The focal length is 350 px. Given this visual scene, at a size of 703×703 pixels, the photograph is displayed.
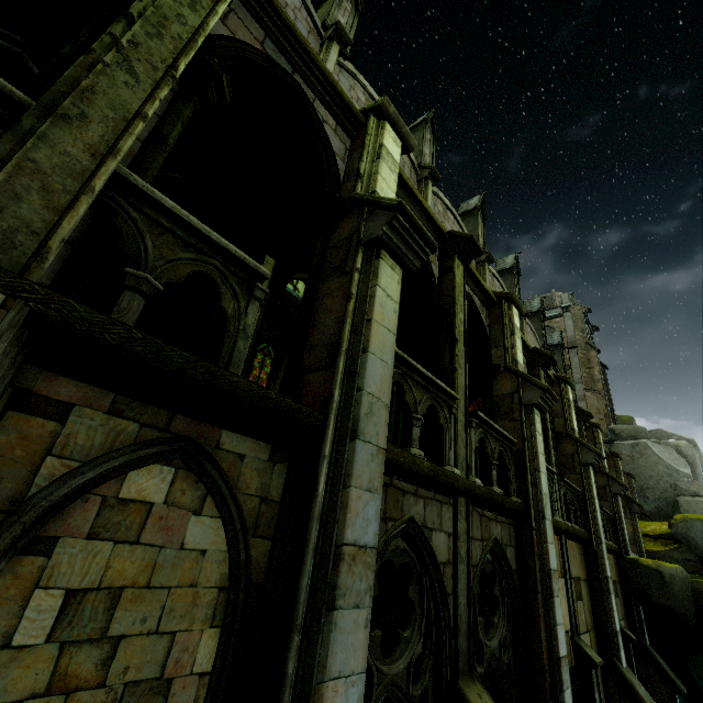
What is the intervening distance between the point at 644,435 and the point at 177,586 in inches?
1431

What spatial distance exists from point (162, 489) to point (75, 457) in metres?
0.58

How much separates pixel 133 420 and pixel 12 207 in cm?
148

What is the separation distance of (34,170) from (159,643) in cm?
314

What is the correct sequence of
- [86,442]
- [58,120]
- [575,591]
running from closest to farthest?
[86,442] → [58,120] → [575,591]

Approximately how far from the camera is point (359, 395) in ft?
11.5

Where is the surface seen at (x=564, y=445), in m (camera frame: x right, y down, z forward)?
(7.61, 3.36, 12.58)

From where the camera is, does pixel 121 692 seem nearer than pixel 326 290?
Yes

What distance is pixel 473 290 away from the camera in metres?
9.27

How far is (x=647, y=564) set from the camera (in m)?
14.1

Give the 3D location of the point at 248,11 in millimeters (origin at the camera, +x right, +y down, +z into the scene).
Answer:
(-1386, -4587, 4742)

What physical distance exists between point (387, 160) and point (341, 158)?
0.76 metres

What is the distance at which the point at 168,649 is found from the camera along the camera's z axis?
231 centimetres

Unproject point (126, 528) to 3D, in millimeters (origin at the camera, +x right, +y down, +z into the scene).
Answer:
(-1457, 1150, 2279)

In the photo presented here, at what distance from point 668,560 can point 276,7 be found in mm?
27695

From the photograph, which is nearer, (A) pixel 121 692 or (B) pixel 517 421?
(A) pixel 121 692

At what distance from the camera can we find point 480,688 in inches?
181

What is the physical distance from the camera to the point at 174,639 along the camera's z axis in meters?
2.35

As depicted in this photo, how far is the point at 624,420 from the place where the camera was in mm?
36688

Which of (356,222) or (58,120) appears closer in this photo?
(58,120)

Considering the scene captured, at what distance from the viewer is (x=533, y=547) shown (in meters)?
6.75

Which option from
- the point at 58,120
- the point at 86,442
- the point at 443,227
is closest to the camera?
the point at 86,442

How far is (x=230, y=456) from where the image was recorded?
114 inches
